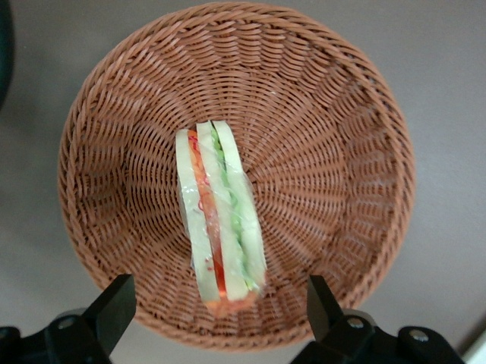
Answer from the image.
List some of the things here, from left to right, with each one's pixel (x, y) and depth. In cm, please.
wrapped sandwich: [219, 213]; 20.7 cm
brown wicker basket: [323, 142]; 27.1 cm

